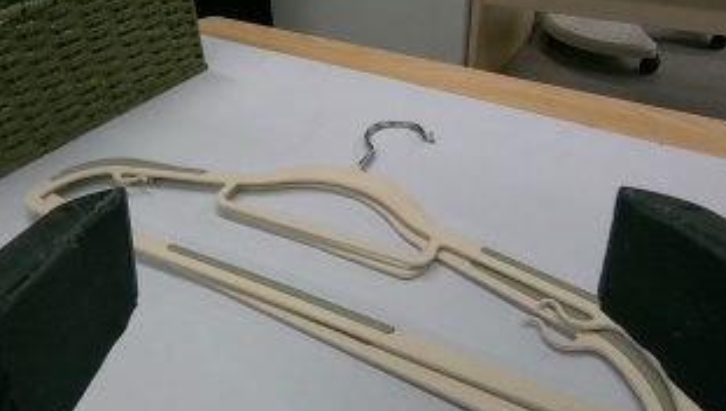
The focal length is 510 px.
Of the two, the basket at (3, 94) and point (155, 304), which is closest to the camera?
point (155, 304)
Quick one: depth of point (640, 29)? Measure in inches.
69.3
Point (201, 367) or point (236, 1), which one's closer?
point (201, 367)
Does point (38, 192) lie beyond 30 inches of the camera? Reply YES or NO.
NO
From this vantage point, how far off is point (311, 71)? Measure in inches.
20.3
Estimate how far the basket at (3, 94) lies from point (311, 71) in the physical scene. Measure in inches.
10.8
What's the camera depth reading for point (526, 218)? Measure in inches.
13.1
